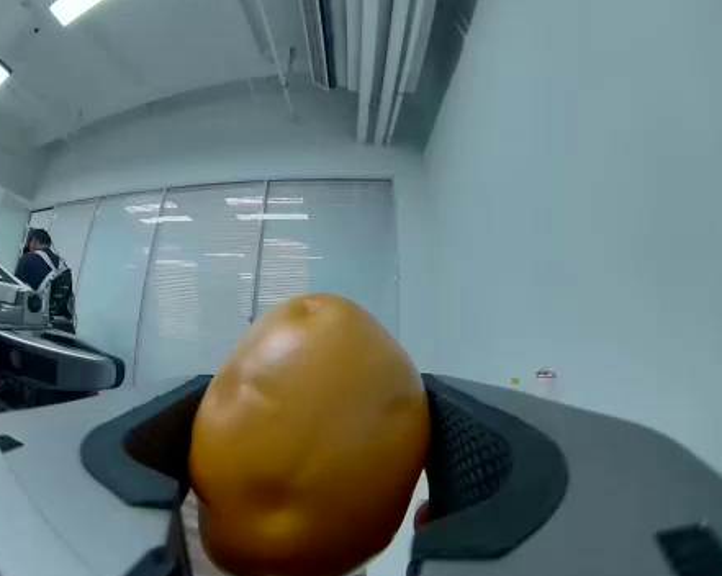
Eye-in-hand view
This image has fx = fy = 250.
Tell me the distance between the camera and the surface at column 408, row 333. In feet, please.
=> 6.1
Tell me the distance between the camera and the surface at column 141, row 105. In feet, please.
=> 6.5
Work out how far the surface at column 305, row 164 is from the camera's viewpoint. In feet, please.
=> 6.7
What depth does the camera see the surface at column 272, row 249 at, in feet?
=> 6.3
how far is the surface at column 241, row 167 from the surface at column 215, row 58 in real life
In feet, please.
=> 3.8
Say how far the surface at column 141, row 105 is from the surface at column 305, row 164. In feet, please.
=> 9.2
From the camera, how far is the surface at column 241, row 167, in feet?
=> 6.5
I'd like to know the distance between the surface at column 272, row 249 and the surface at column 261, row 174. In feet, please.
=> 2.5
